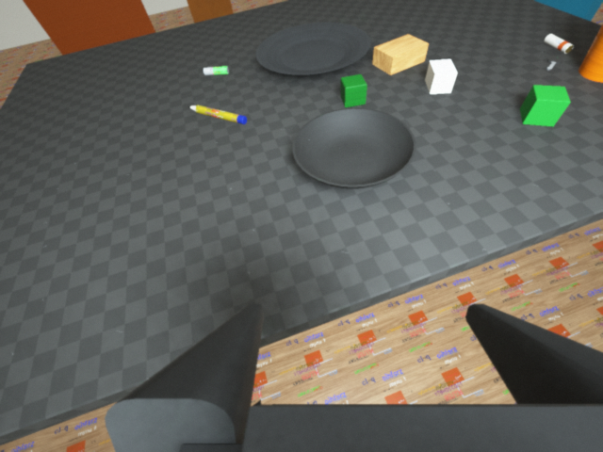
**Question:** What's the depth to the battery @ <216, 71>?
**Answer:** 23.1 in

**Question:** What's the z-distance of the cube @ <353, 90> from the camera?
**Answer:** 18.0 in

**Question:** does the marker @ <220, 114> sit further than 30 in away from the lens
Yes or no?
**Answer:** no

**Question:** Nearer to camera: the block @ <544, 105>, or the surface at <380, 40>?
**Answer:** the block @ <544, 105>

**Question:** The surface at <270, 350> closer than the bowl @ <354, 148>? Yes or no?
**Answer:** no

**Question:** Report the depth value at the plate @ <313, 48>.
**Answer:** 24.2 in

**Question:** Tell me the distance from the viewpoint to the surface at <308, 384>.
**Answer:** 42.5 in

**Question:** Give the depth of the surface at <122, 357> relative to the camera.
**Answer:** 10.9 in

